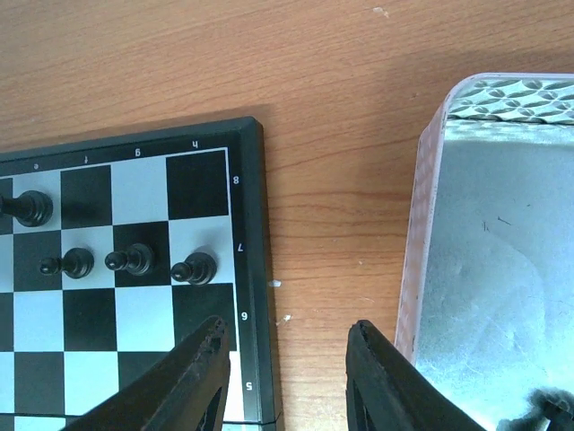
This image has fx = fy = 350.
the board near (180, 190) L-R distance from jaws: Left by 5.5 centimetres
the small black pawn near (32, 206) depth along approach from the gripper tips: 8.8 centimetres
the small black pawn near (32, 206) L-R distance from jaws: Left by 13.3 centimetres
the board ahead of fingertips along the tool axis: 8.7 centimetres
vertical error from the gripper's centerline to the board, wrist view: Up by 0.3 centimetres
